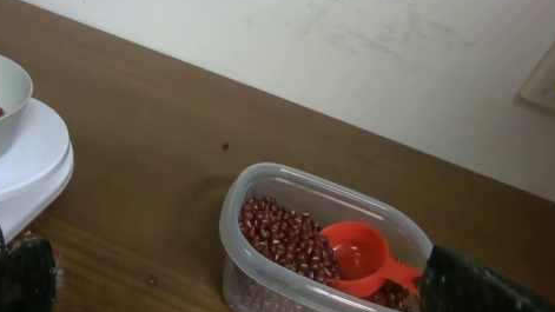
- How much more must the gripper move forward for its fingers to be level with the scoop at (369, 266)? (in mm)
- 144 mm
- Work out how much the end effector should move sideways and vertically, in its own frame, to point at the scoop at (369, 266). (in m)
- right by 0.093 m, then down by 0.148 m
